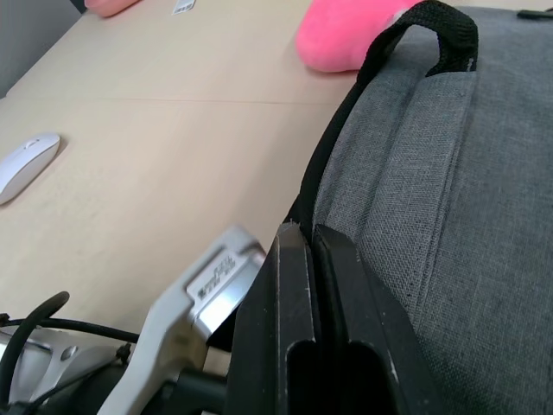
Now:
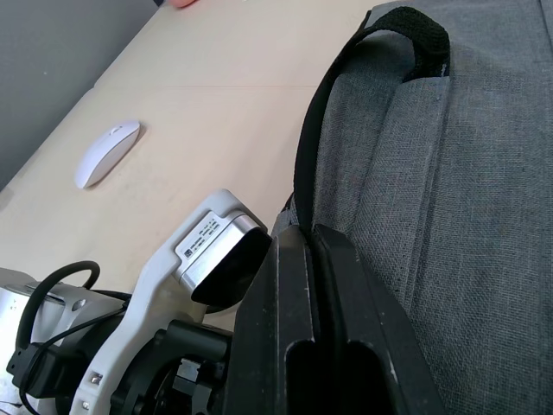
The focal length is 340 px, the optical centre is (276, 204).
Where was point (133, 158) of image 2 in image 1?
[53, 174]
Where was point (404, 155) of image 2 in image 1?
moved
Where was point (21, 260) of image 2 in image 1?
out of view
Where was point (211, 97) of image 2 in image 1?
[138, 110]
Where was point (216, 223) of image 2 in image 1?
moved
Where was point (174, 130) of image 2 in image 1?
[98, 144]
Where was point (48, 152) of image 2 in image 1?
out of view
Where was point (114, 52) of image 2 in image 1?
[30, 59]
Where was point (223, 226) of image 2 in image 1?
moved
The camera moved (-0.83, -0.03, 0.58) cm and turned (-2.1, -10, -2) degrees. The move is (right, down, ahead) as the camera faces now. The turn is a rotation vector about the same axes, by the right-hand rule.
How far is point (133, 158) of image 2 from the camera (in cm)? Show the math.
In image 1: (53, 174)
Lens distortion: small
Corrected for the turn = (53, 174) rotated by (2.1, 10, 2) degrees = (130, 159)
Parallax in x = 130 - 133 = -3 px, too small to triangulate
Estimated depth ~ 41.7 cm
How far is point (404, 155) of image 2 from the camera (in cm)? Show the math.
In image 1: it moved, so can't triangulate
Estimated depth ~ 11.0 cm
